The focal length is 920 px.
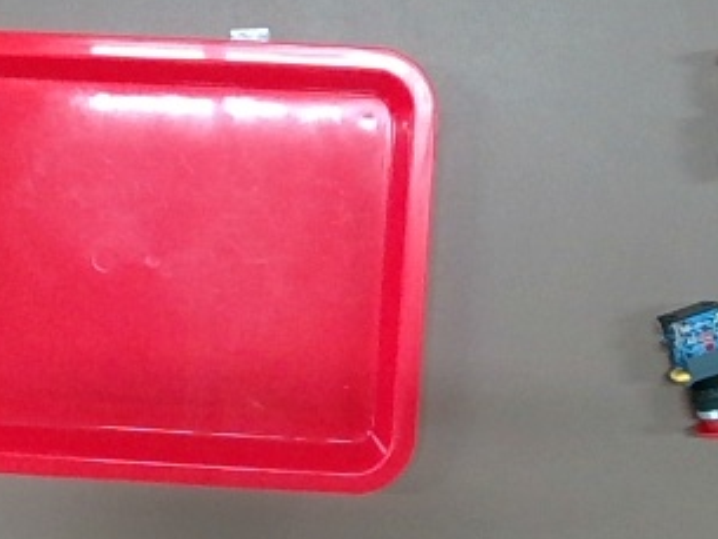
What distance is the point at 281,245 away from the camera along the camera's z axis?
0.561 m

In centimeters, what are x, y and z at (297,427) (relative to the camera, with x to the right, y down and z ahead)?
(-3.9, 9.9, 57.0)

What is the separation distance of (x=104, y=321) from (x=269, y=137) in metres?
0.153

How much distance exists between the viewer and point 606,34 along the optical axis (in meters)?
0.565

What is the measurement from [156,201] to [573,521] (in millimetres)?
330

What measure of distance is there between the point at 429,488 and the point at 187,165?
0.829ft

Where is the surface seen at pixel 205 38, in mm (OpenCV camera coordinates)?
(-94, -140, 551)

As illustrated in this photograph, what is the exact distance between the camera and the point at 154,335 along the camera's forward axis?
0.560 metres

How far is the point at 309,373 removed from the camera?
568mm

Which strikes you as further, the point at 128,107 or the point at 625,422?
the point at 625,422

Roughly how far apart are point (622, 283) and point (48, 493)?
38.5 centimetres

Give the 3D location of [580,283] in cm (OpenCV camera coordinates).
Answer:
(13.5, 0.9, 57.6)

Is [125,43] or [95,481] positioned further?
[95,481]

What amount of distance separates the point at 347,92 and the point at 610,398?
0.250 m

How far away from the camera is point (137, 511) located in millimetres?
571

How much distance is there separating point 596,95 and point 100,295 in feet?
1.074

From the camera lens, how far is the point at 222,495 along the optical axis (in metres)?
0.574

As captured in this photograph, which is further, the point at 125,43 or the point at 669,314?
the point at 669,314

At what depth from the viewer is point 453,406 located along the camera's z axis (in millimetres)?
577

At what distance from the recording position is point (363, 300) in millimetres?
567

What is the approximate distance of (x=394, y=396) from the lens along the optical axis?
1.801 feet
